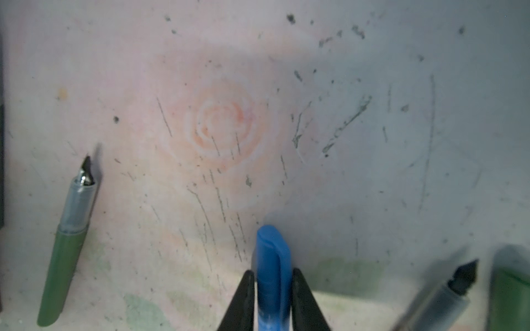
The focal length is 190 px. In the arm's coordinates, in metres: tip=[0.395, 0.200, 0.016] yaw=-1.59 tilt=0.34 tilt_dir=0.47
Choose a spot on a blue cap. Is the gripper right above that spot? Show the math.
Blue cap: pixel (273, 252)
Where the gripper would land: (268, 277)
Gap right in the picture: about 0.003 m
Gap up in the picture: about 0.017 m
Picture right, in the arm's axes = (cos(yaw), sin(yaw)) = (cos(-1.59), sin(-1.59)) = (-0.019, -1.000)
Picture up, in the arm's axes = (-sin(yaw), cos(yaw)) = (1.000, -0.019)
Move = gap right * picture right + gap up * picture up = 0.003 * (-0.019, -1.000) + 0.017 * (1.000, -0.019) = (0.017, -0.003) m
Target = tip + move = (0.395, 0.200) + (0.017, -0.003) = (0.412, 0.197) m
Distance to move = sqrt(0.017^2 + (-0.003)^2) = 0.017 m
Lined up (within 0.02 m)? 0.017 < 0.02, so yes
